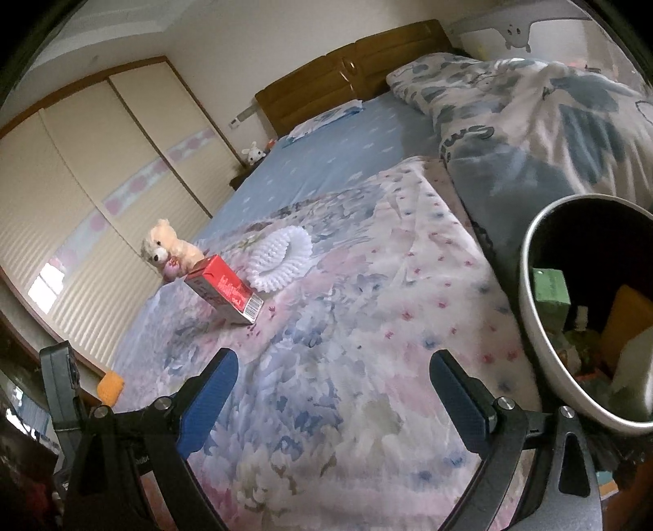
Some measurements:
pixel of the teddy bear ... <167, 249>
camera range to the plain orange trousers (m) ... Not in frame.
